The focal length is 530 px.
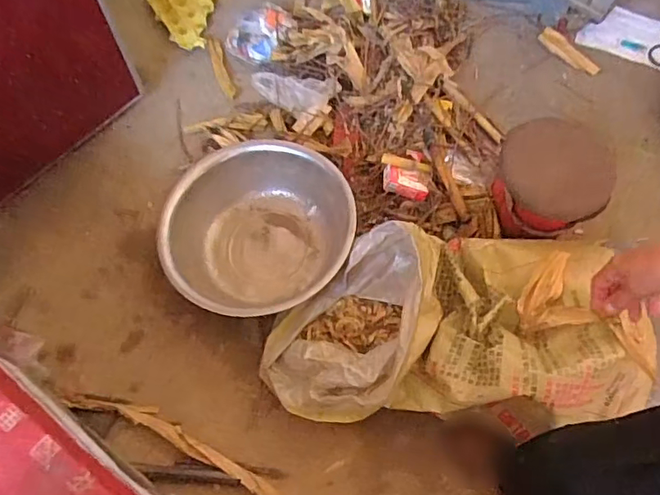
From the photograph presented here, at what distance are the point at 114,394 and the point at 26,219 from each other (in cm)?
50.2

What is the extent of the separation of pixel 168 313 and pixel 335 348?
0.378 metres

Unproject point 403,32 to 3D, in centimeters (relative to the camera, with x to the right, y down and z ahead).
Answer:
(21.1, -61.3, 151.1)

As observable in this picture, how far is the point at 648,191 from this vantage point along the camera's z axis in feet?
4.117

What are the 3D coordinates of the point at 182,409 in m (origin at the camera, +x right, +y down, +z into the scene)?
(-0.289, 0.320, 1.071)

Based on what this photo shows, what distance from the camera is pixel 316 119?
4.510ft

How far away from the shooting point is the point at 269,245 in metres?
1.210

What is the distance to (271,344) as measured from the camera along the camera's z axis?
109.4cm

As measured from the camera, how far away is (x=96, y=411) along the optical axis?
3.467 ft

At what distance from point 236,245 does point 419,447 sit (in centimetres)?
57.5

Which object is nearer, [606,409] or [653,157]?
[606,409]

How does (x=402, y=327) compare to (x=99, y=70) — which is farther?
(x=99, y=70)

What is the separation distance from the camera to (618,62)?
4.850 feet

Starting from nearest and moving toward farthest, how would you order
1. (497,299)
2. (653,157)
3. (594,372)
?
(594,372)
(497,299)
(653,157)

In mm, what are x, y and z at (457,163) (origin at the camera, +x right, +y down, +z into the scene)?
(313, -206, 1290)

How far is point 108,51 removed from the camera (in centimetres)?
133.1

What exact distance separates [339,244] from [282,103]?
40.4cm

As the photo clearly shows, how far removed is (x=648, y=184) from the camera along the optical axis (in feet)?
4.154

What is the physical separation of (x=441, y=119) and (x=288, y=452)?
0.874 m

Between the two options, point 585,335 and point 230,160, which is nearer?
point 585,335

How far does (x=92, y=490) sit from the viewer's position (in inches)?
25.51

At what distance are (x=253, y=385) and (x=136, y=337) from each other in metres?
0.265

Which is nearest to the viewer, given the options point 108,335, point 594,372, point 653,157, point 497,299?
point 594,372
